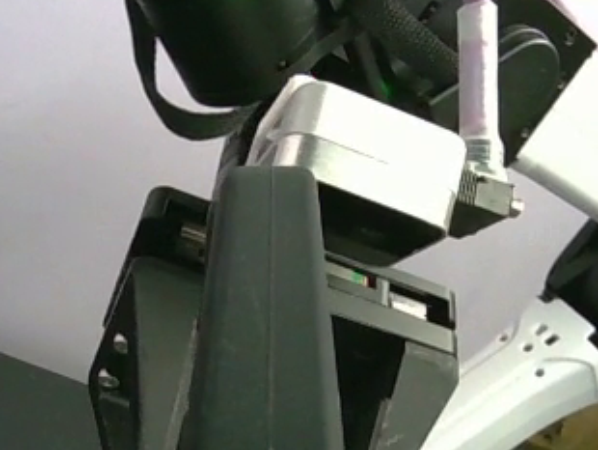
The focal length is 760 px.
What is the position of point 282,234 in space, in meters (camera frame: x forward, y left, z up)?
(0.081, 0.002, -0.001)

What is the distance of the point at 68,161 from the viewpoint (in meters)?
0.69

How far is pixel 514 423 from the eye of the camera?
1.462 ft

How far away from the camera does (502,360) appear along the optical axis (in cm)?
45.9

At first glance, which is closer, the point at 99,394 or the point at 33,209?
the point at 99,394

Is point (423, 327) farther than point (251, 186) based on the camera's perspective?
Yes

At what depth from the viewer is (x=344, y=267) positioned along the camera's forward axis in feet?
0.73

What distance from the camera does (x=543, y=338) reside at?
0.46 metres

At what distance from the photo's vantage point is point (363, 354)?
0.22 m

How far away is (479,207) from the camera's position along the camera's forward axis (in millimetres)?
176

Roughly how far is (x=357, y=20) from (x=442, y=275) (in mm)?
519

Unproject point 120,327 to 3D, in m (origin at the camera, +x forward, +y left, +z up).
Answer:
(0.215, 0.052, -0.030)

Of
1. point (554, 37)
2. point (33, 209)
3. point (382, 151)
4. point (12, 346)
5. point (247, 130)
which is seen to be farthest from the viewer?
point (12, 346)

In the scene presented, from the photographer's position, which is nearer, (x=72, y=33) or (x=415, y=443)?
(x=415, y=443)

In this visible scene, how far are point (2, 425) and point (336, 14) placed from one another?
0.48m

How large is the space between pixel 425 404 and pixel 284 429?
0.16 m

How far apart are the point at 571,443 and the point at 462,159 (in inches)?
132.52

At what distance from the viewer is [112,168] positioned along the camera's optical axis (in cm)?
70.0

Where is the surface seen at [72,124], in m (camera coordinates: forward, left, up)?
(0.683, 0.203, 0.089)

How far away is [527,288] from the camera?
2.503ft

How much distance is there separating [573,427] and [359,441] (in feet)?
10.77

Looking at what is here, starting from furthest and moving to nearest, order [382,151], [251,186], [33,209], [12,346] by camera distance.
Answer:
[12,346]
[33,209]
[382,151]
[251,186]

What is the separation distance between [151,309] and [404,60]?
0.13 metres
